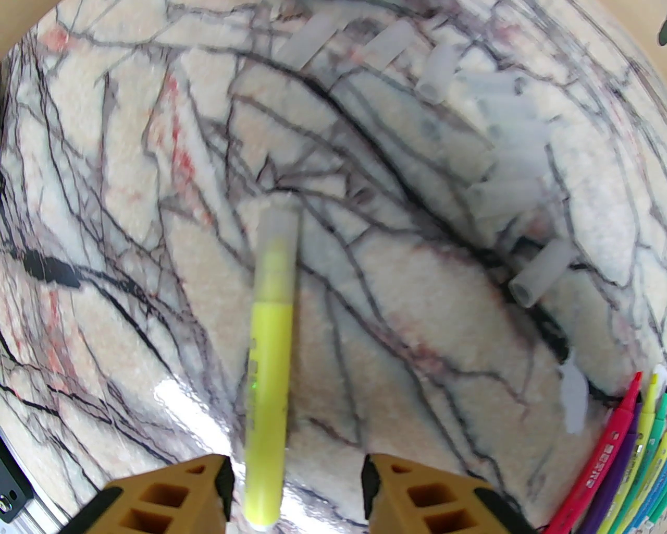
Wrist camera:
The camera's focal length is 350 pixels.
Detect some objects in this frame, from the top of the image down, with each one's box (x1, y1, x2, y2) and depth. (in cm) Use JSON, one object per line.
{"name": "white plastic piece", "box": [275, 13, 337, 70], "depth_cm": 15.7}
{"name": "white plastic piece", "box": [359, 19, 414, 71], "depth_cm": 15.5}
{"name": "white plastic piece", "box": [416, 43, 458, 104], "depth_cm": 15.3}
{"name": "white plastic piece", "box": [455, 70, 517, 96], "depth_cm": 15.1}
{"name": "white plastic piece", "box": [477, 94, 537, 124], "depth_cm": 14.9}
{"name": "white plastic piece", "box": [488, 120, 549, 150], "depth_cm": 14.6}
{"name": "white plastic piece", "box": [491, 147, 549, 180], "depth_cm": 14.4}
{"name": "white plastic piece", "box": [464, 179, 544, 220], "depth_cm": 14.2}
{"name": "yellow highlighter", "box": [243, 204, 299, 531], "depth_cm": 12.5}
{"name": "translucent plastic cap", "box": [255, 205, 299, 304], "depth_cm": 13.1}
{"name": "white plastic piece", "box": [509, 238, 577, 308], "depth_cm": 13.4}
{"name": "white plastic piece", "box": [560, 352, 589, 435], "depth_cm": 12.7}

